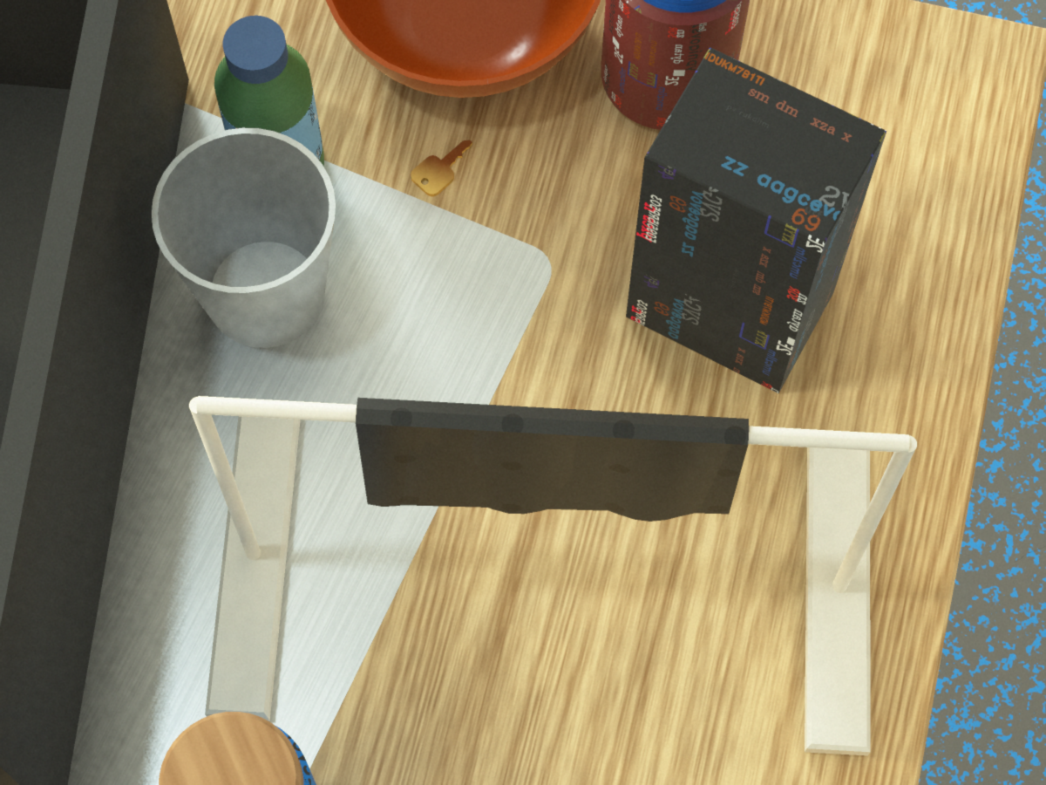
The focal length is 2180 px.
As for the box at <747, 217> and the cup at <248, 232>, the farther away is the cup.
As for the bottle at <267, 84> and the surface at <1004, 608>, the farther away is the surface at <1004, 608>.
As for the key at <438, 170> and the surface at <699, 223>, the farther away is the key at <438, 170>.
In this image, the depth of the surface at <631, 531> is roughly 107.6 centimetres.
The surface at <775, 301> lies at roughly 101.2 centimetres from the camera.
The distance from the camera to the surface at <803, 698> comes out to 104.5 centimetres.
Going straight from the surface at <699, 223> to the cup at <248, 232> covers 25.9 centimetres.
